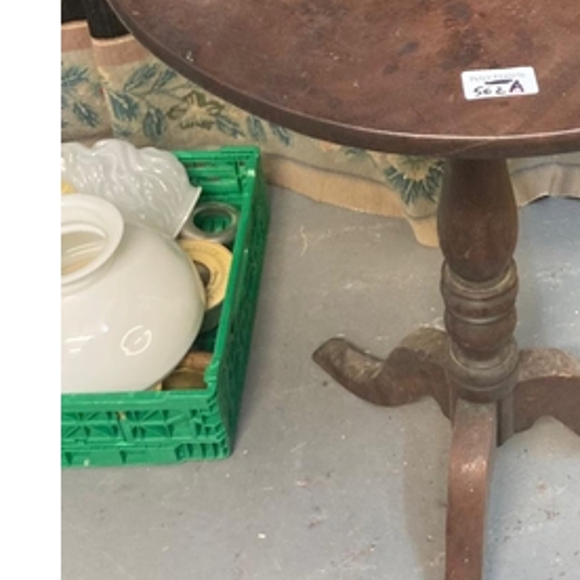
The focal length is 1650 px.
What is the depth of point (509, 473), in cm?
165.6
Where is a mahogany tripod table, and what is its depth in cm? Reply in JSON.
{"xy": [484, 5], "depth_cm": 122.1}
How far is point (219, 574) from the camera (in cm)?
157.5
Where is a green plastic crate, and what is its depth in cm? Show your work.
Location: (225, 343)
Edges: (129, 465), (259, 154)
Apparent size = √((259 - 129)² + (465 - 154)²) = 337 px
Physical size ≈ 33.8 cm
Depth = focal length × physical size / apparent size = 1650 × 33.8 / 337 = 165.5 cm
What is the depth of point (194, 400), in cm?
160.3
